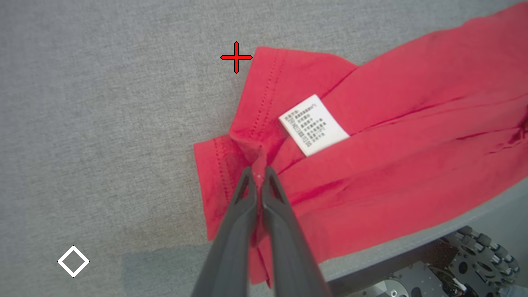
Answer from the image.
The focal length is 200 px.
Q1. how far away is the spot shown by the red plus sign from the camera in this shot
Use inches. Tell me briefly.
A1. That's 5.3 inches.

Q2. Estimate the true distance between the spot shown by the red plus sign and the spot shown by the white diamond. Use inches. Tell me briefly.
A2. Roughly 6.5 inches.

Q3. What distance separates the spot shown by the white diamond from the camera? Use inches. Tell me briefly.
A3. 4.7 inches.

